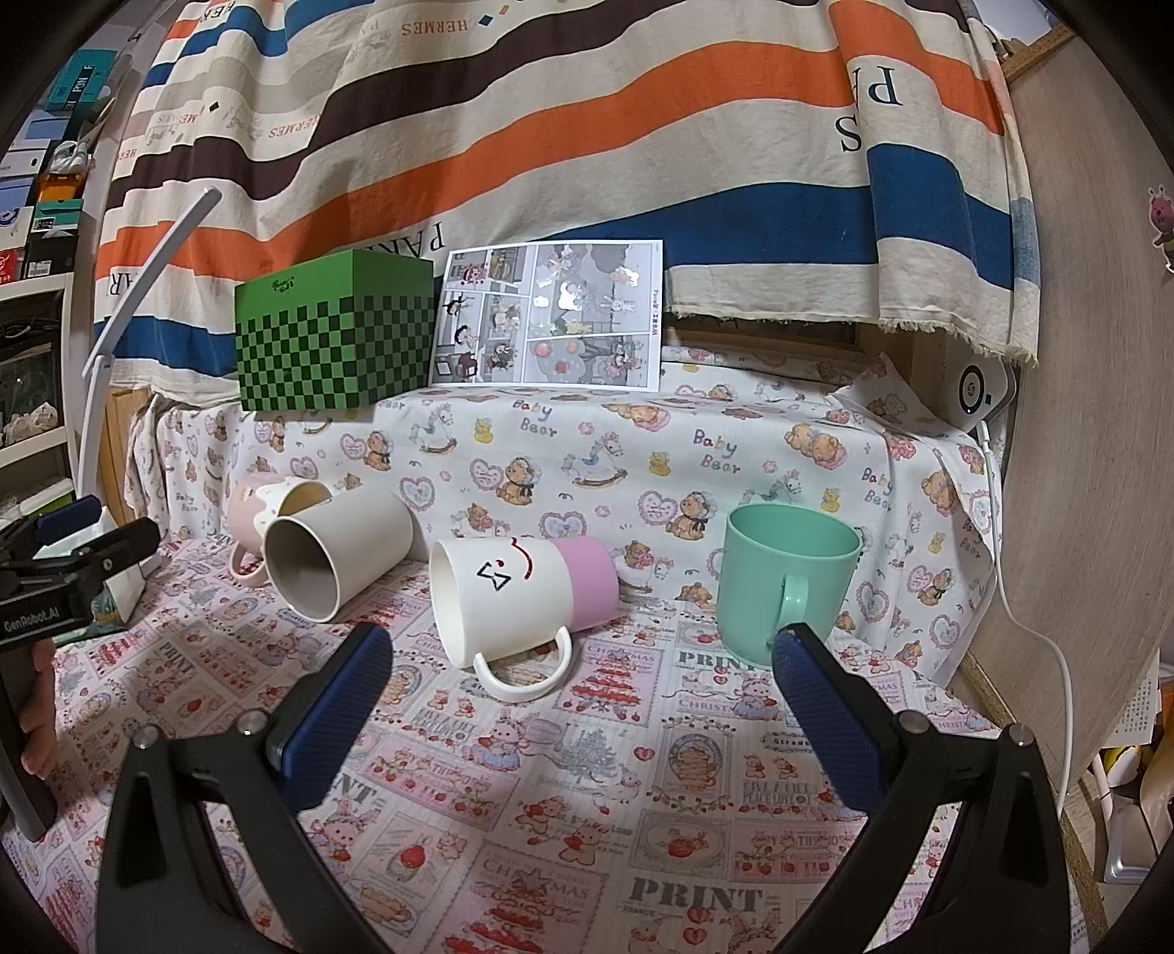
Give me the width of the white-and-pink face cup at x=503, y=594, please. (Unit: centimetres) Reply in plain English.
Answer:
From the image, the width of the white-and-pink face cup at x=503, y=594 is estimated at 12.1 centimetres.
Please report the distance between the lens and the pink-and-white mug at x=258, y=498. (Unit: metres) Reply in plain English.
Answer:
The distance from the camera to the pink-and-white mug at x=258, y=498 is 0.322 metres.
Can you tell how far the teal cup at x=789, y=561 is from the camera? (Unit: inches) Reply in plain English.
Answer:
Measured from the camera, the teal cup at x=789, y=561 is 8.8 inches away.
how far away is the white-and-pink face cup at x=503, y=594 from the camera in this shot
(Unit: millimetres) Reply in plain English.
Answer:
Relative to the camera, the white-and-pink face cup at x=503, y=594 sits at a depth of 239 millimetres.
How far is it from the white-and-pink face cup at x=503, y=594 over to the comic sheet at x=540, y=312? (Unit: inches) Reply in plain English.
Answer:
Measured point to point, the white-and-pink face cup at x=503, y=594 and the comic sheet at x=540, y=312 are 11.1 inches apart.
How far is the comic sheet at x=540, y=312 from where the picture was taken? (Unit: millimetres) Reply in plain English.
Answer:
Along the camera's viewing axis, the comic sheet at x=540, y=312 is 406 millimetres out.
